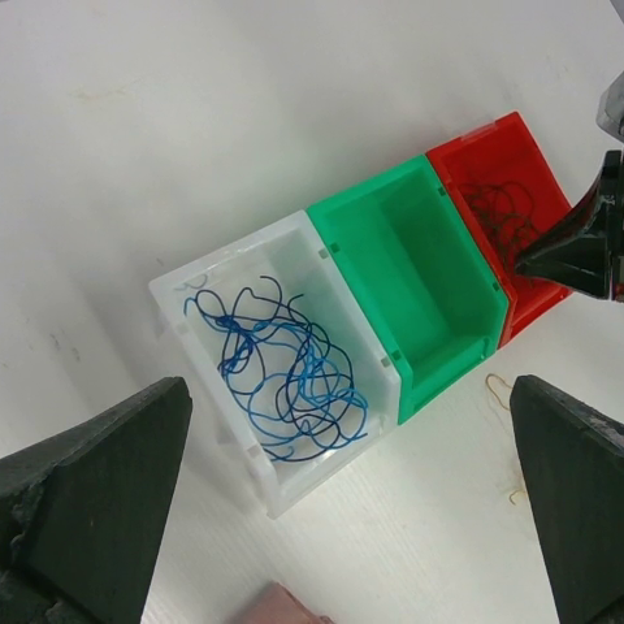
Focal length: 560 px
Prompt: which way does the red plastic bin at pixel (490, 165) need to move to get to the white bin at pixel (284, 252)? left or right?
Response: left

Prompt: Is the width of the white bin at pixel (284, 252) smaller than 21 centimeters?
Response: yep

